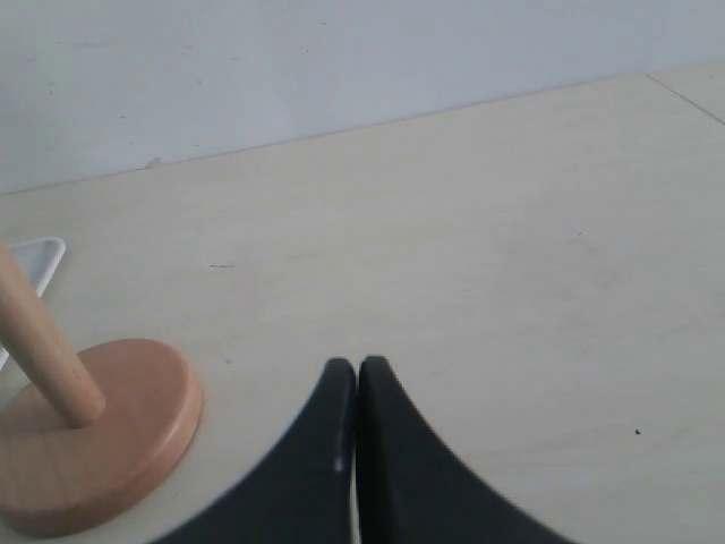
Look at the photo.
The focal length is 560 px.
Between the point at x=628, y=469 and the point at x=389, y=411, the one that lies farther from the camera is the point at x=628, y=469.
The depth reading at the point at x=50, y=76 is 610 millimeters.
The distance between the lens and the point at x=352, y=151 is 618 millimeters.
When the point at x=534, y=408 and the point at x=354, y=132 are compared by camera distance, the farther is the point at x=354, y=132.
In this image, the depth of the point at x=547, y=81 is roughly 652 millimeters.
